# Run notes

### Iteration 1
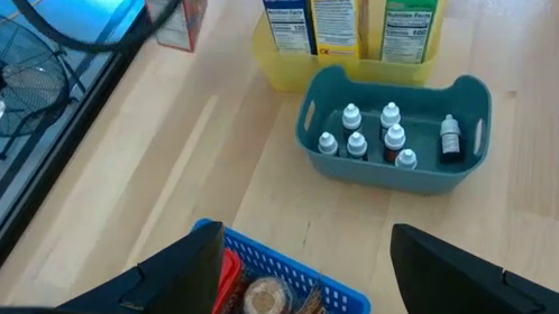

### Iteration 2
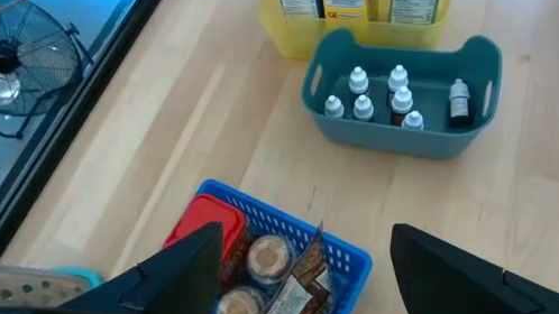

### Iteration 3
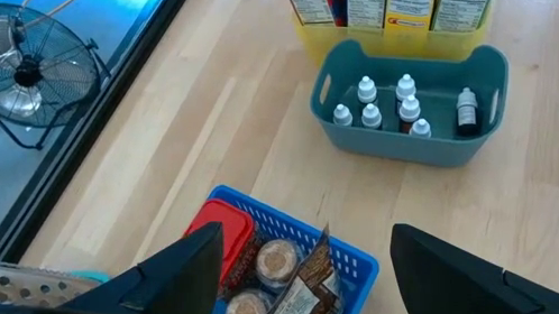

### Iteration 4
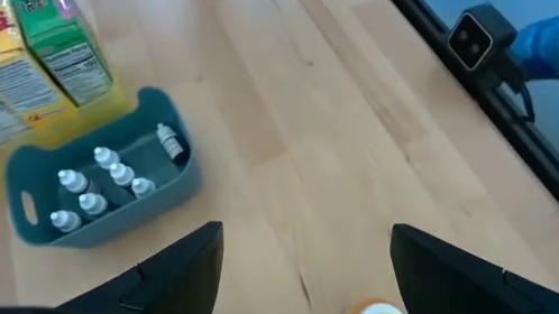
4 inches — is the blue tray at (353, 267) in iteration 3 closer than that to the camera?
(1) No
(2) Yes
1
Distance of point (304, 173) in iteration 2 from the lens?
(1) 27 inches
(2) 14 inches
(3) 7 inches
2
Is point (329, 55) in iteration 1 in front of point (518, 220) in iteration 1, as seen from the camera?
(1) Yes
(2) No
2
